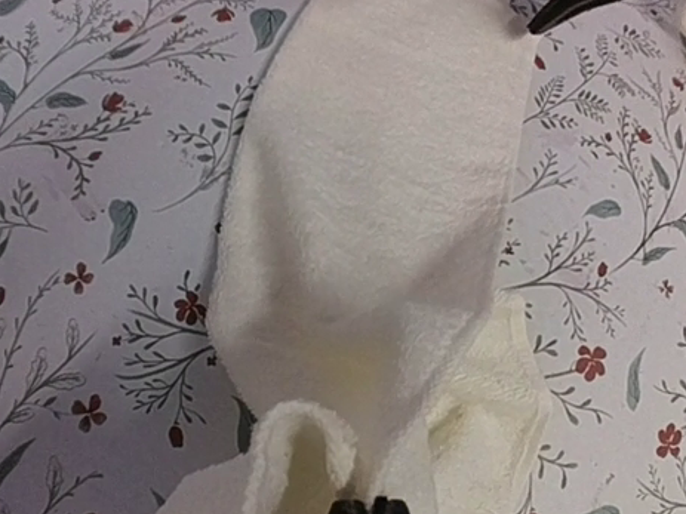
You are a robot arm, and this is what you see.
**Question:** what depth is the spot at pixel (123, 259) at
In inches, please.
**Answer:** About 8 in.

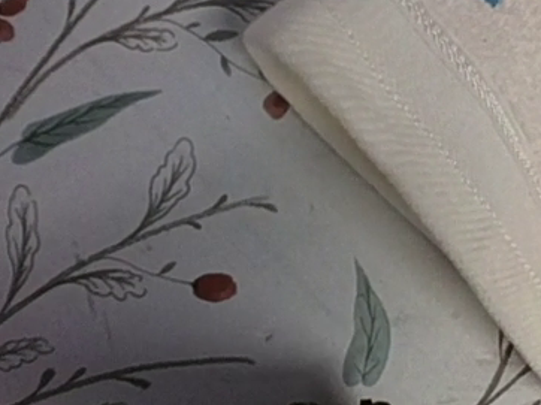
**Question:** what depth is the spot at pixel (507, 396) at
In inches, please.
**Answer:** About 4 in.

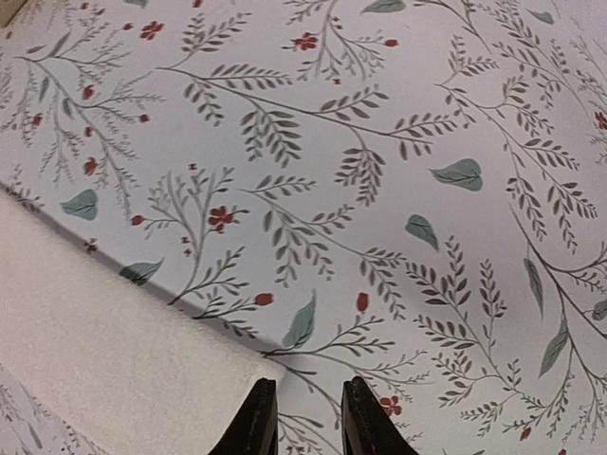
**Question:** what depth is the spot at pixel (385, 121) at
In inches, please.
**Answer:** About 7 in.

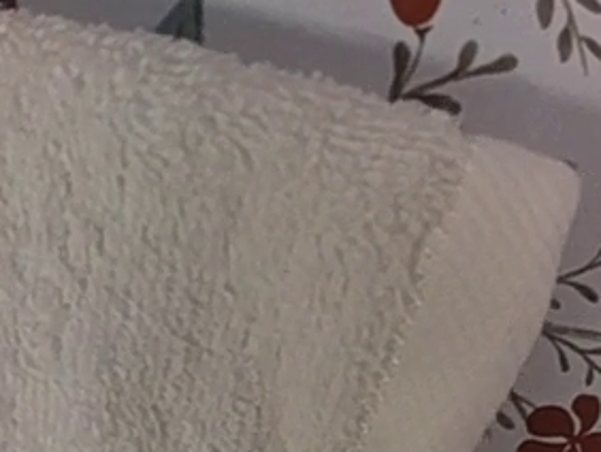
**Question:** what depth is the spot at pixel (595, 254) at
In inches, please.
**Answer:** About 3 in.

